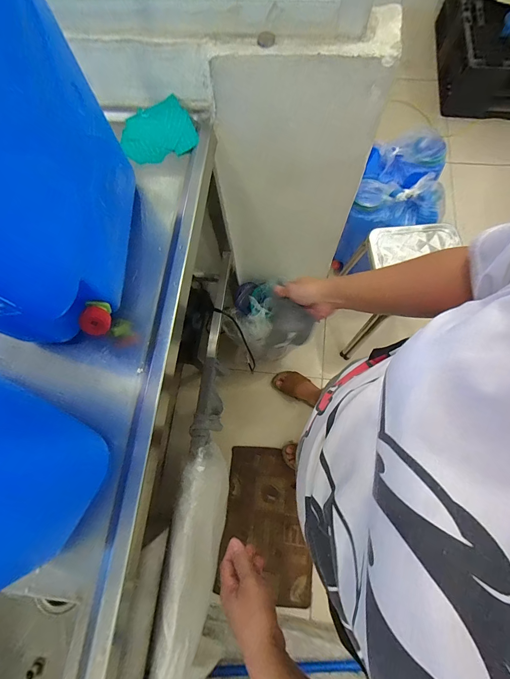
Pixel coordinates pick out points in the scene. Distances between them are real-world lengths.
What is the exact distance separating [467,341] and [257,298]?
3.021ft

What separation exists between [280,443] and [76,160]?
44.99 inches

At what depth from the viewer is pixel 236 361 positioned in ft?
4.441

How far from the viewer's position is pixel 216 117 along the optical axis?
22.91 inches

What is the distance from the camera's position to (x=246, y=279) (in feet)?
3.699

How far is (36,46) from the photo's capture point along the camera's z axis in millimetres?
294

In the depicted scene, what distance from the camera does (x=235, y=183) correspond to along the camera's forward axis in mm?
734

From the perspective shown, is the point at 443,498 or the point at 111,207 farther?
the point at 111,207

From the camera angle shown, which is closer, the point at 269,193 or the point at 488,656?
the point at 488,656

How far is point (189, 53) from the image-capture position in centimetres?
50.8

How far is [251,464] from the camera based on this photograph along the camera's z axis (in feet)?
4.060

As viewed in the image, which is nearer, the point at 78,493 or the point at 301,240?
the point at 78,493

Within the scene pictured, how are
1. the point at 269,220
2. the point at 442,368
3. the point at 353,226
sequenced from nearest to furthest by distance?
the point at 442,368 → the point at 269,220 → the point at 353,226

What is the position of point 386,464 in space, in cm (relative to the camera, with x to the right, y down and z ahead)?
(8.7, 8.2, 20.8)

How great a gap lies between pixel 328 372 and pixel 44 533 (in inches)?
43.77

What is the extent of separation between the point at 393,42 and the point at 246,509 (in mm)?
1305

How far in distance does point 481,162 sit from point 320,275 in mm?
1362

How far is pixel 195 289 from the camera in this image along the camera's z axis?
118.3 centimetres

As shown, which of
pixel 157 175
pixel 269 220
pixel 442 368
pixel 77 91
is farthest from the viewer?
pixel 269 220

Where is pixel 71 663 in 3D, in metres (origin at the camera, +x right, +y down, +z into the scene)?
(-0.207, 0.365, 0.356)

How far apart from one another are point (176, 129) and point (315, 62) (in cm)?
26.0

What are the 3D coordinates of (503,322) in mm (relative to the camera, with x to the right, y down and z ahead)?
(149, -10, 189)

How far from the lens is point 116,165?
1.473ft
